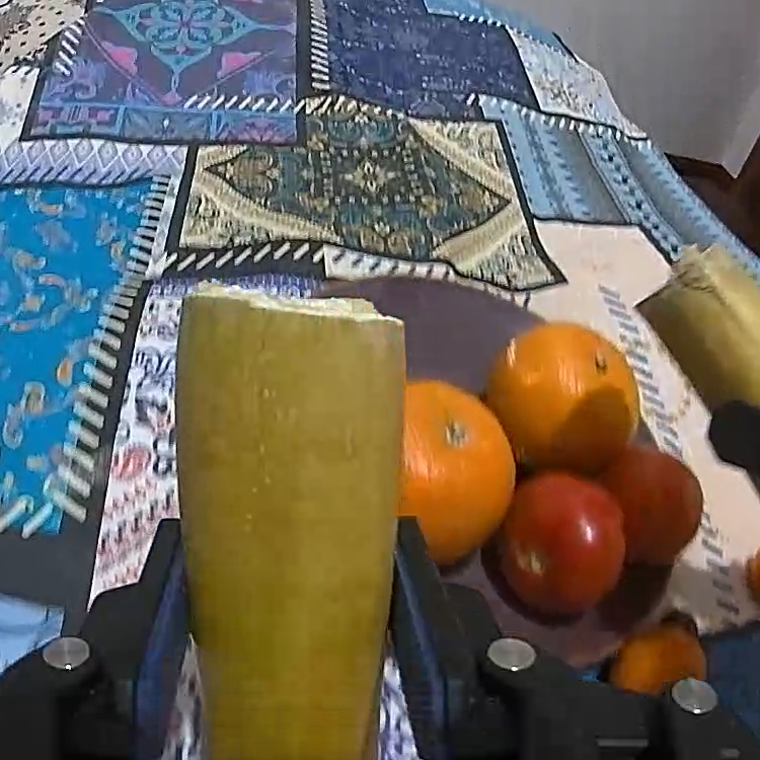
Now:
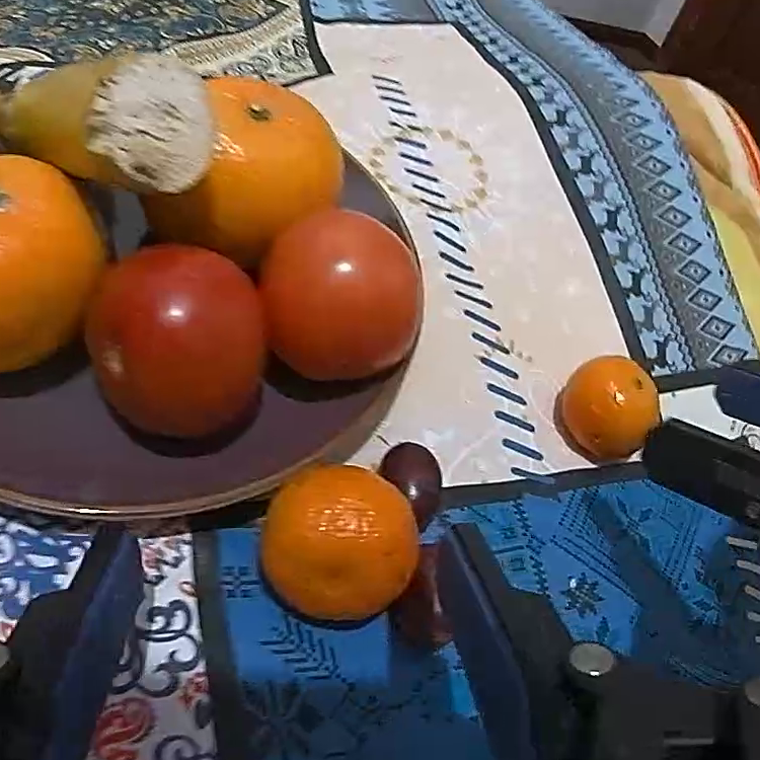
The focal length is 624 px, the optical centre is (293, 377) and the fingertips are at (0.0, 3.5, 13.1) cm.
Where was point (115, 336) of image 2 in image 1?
[540, 546]
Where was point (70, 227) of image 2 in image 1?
[502, 458]
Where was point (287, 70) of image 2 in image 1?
[525, 271]
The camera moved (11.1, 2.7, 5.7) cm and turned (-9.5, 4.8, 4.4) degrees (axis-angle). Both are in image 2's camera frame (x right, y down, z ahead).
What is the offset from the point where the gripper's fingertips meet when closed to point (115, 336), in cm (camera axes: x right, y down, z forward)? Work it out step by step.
Same point in image 1: (540, 546)
Lens distortion: too large to triangulate
Depth: about 14.2 cm
Right of the camera: about -4.2 cm
Down from the camera: about -0.9 cm
From the fingertips = (right, down, depth) - fingertips = (-4.2, -0.9, 14.2) - (0.0, 3.5, 13.1) = (-4.2, -4.4, 1.1) cm
Between the fingers? no
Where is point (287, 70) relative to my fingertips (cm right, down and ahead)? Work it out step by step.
Same point in image 1: (525, 271)
Lens distortion: too large to triangulate
Depth: about 30.7 cm
Right of the camera: about -0.3 cm
Down from the camera: about -16.5 cm
From the fingertips = (right, down, depth) - fingertips = (-0.3, -16.5, 30.7) - (0.0, 3.5, 13.1) = (-0.3, -20.0, 17.6) cm
Between the fingers? no
